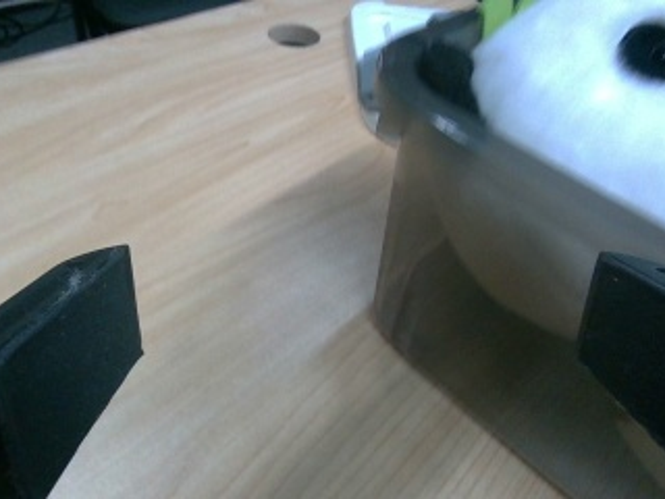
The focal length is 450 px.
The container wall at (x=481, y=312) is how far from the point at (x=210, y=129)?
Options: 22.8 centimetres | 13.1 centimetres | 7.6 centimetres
22.8 centimetres

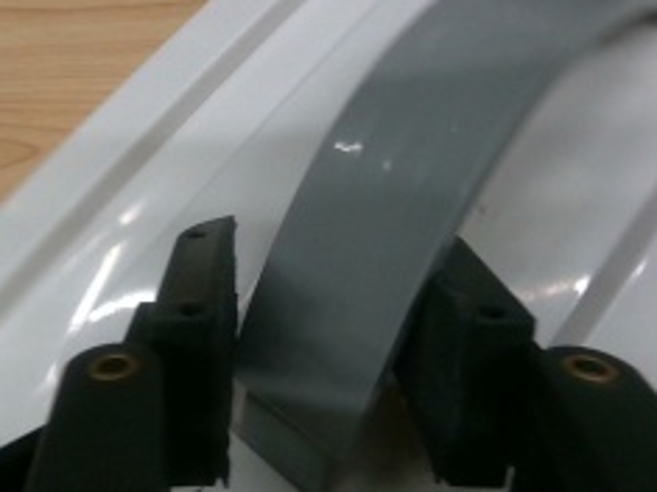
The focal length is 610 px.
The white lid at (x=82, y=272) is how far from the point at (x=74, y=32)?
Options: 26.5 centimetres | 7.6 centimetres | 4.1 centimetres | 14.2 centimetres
7.6 centimetres

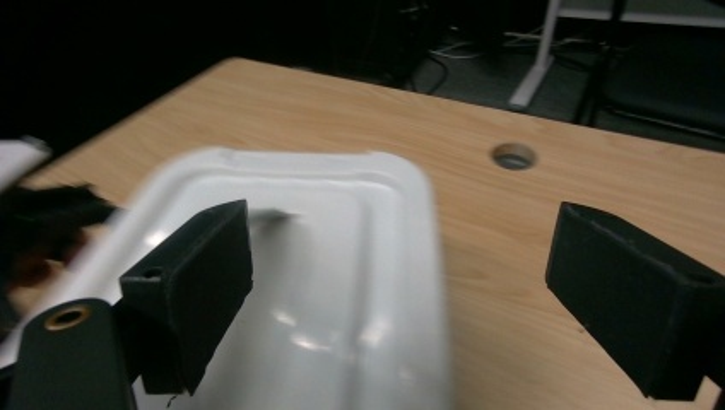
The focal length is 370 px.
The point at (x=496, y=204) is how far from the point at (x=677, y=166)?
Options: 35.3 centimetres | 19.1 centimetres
19.1 centimetres

